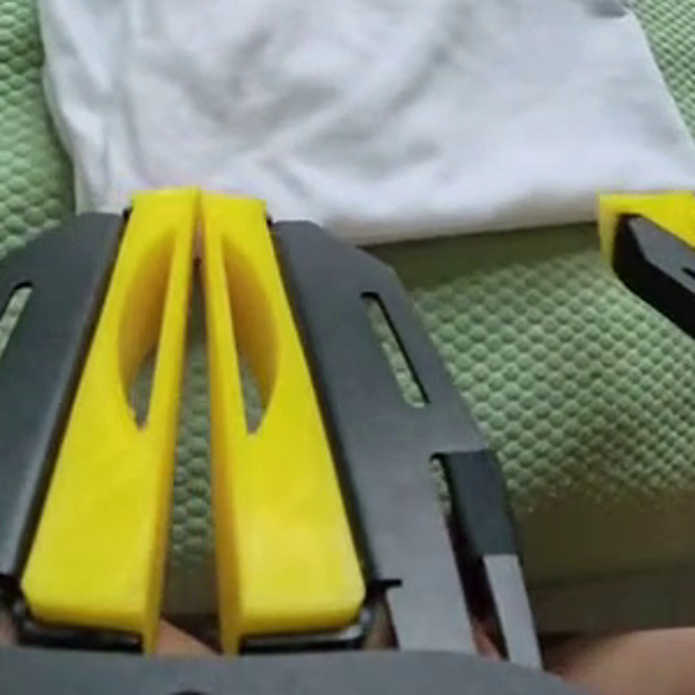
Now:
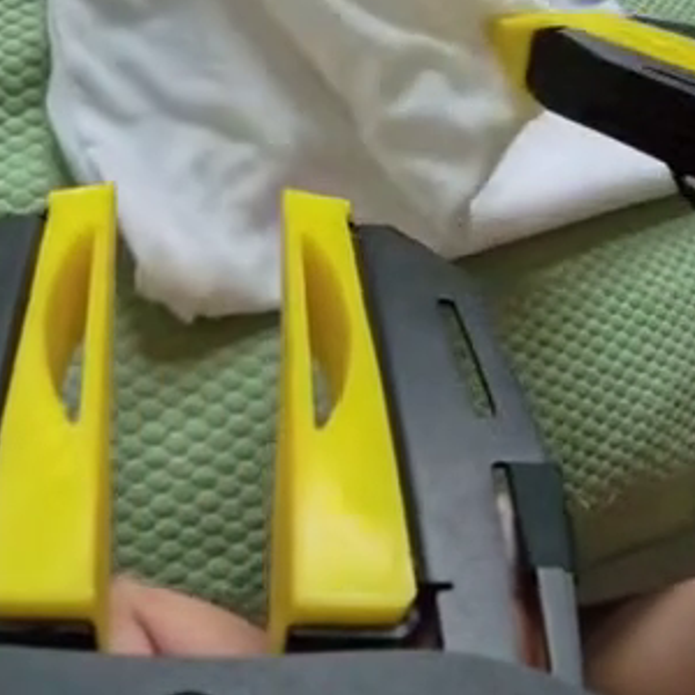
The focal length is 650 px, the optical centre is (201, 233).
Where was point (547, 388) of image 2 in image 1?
[485, 374]
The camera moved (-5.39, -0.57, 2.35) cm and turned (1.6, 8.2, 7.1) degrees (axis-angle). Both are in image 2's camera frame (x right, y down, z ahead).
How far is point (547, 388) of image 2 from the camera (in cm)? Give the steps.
Same point in image 1: (485, 374)
Lens distortion: too large to triangulate
Estimated depth: about 22.3 cm
